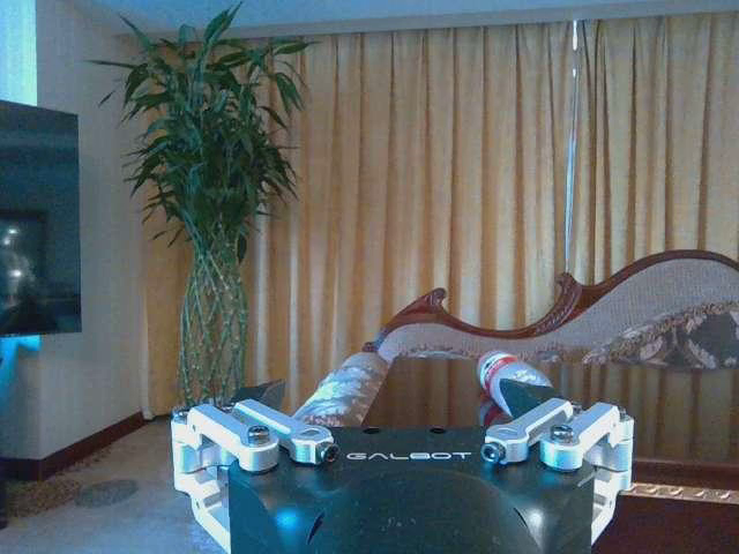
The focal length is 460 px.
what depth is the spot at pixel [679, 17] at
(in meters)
I'd estimate 2.417 meters.
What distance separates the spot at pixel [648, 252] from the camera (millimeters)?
That's 2419 millimeters.
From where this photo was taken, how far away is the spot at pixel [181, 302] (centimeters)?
Approximately 274.3 centimeters.
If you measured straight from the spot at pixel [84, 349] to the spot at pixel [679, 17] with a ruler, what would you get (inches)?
Close to 141.7 inches.
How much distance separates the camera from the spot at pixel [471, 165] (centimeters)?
254.9 centimeters or so.
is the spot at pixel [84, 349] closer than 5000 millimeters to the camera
yes
